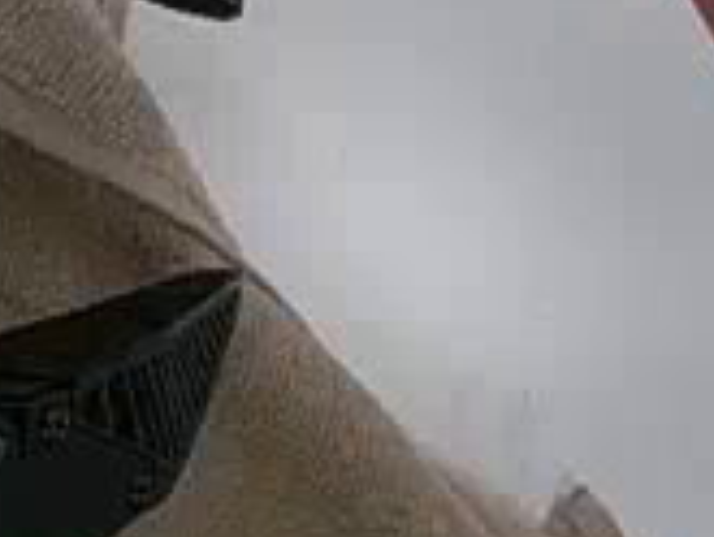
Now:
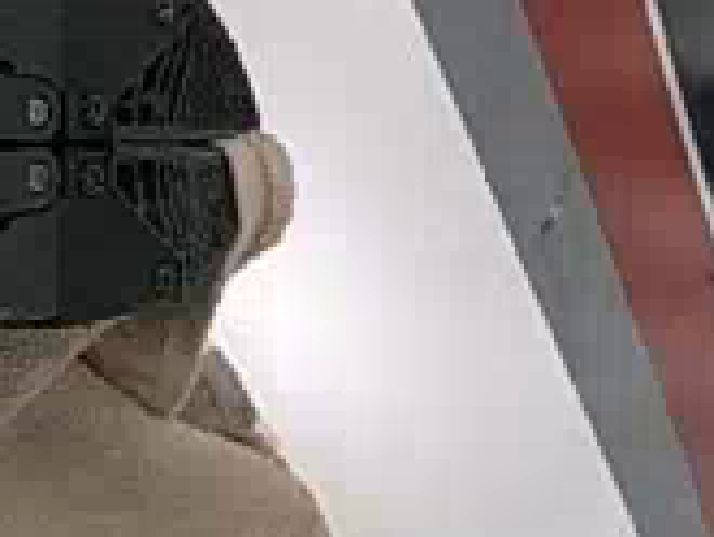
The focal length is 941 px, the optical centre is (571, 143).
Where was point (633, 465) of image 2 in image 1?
out of view
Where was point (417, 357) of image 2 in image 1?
[593, 110]
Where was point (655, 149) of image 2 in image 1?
out of view
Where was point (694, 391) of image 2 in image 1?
out of view
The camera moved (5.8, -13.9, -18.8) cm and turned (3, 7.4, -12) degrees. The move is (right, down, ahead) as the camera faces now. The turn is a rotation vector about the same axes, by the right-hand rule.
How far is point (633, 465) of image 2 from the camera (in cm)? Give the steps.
In image 1: out of view, so can't triangulate
Depth by eye ≈ 289.9 cm
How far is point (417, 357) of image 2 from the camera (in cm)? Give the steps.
In image 1: (593, 110)
Lens distortion: small
Corrected for the turn = (593, 110) rotated by (-3, -7.4, 12) degrees = (473, 152)
Disparity in y = 152 - 357 = -205 px
Pixels from centre = 152 - 143 = 9 px
Depth = (focal length * move down - pixels from centre * move ahead) / disparity = (941 * (-13.9) - 9 * (-18.8)) / (-205) = (-13079.9 - (-169.2)) / (-205) = -12910.7 / (-205) = 63.0 cm
